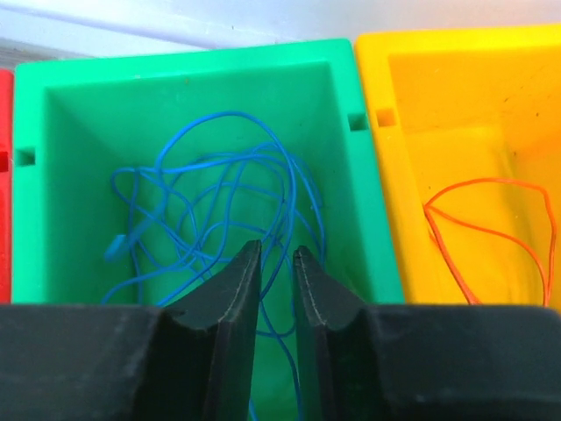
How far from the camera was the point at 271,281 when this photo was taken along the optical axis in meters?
0.177

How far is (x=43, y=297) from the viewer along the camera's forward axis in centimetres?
10.1

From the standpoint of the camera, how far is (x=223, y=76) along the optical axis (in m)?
0.124

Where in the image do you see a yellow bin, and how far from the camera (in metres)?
(456, 97), 0.164 metres

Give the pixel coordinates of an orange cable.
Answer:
(482, 228)

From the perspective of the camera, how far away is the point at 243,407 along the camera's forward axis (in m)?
0.082

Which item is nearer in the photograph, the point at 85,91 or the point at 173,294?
the point at 85,91

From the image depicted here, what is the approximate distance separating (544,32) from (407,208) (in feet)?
0.317

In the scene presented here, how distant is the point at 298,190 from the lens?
0.189m

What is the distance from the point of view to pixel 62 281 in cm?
11.1

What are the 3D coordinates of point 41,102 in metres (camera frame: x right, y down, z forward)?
(-0.080, -0.036, 0.113)

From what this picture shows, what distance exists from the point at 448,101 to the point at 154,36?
0.591 ft

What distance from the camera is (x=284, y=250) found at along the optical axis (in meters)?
0.177

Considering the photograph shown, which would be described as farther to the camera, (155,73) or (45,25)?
(45,25)

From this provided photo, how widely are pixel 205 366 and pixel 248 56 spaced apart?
0.109 meters

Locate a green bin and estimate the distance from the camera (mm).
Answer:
(53, 114), 117 mm

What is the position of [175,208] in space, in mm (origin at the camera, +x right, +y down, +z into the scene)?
(-57, -1, 184)

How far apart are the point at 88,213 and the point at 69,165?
0.81 inches

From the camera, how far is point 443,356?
0.032 metres
